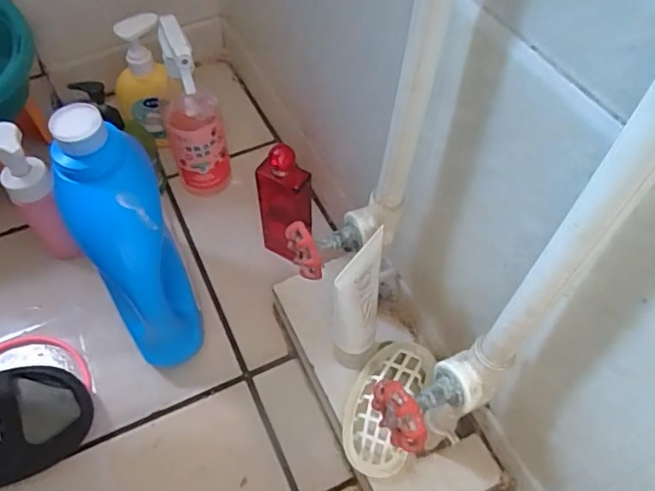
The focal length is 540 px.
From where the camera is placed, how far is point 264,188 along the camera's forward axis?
561mm

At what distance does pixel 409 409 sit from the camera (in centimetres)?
34.4

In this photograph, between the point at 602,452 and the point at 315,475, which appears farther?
the point at 315,475

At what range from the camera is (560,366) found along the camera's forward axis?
345 mm

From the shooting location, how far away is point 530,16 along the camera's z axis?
10.09 inches

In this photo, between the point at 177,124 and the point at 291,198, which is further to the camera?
the point at 177,124

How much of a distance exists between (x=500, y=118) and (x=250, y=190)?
1.460 feet

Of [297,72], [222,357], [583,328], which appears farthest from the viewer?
[297,72]

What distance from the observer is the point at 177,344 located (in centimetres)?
52.2

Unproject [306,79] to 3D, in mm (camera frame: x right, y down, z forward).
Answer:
(-24, -191, 622)

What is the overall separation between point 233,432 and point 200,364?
8.1 cm

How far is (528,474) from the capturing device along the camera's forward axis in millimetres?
443

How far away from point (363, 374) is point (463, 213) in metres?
0.21

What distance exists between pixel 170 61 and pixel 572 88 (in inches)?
15.67

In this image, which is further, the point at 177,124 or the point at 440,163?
the point at 177,124

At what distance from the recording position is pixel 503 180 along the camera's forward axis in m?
0.32

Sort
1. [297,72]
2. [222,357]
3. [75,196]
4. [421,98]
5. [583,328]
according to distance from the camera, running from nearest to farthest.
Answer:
[583,328] → [421,98] → [75,196] → [222,357] → [297,72]

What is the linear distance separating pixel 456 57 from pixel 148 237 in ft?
0.89

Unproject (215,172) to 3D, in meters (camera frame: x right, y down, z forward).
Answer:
(-0.139, -0.090, 0.660)

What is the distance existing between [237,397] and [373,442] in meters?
0.15

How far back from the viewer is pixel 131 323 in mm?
509

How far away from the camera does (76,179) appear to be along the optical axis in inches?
16.57

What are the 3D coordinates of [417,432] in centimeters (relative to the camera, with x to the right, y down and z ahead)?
(5.7, 11.8, 34.4)
